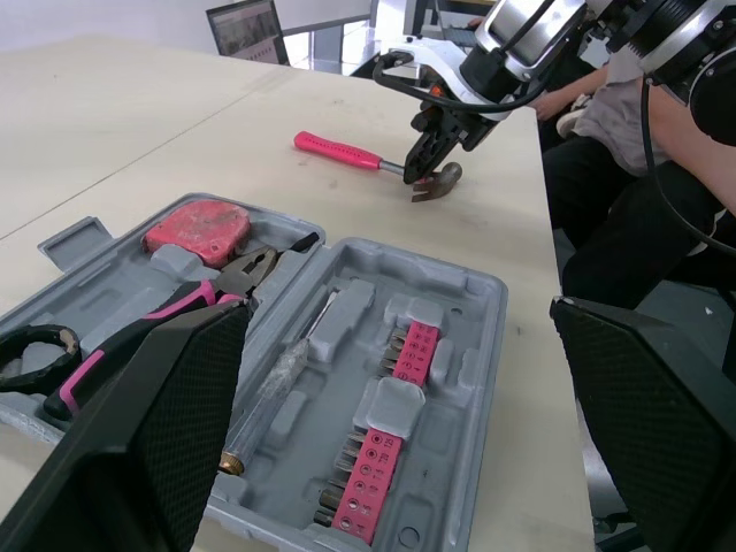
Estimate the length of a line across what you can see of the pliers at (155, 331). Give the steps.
Actual span ~ 15.5 cm
Opposite edges: (43, 408), (277, 250)
Apparent span = sqrt((277 - 43)**2 + (408 - 250)**2) = 282 px
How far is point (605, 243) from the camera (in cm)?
83.7
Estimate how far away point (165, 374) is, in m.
0.06
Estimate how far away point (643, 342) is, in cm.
7.1
